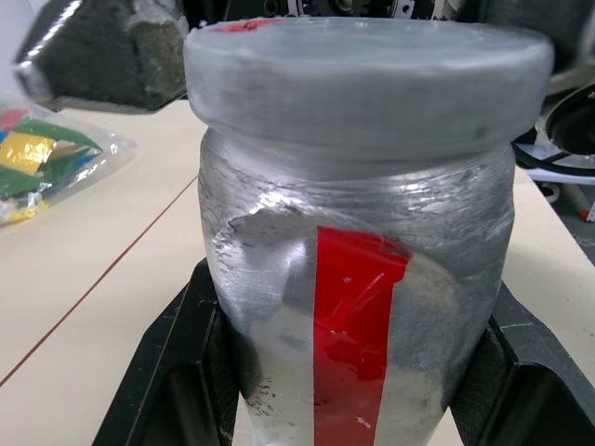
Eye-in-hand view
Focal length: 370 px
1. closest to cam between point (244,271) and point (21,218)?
Point (244,271).
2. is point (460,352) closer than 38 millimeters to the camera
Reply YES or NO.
NO.
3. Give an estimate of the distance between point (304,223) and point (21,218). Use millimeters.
~405 millimeters.
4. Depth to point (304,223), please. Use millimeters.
~54 millimeters.
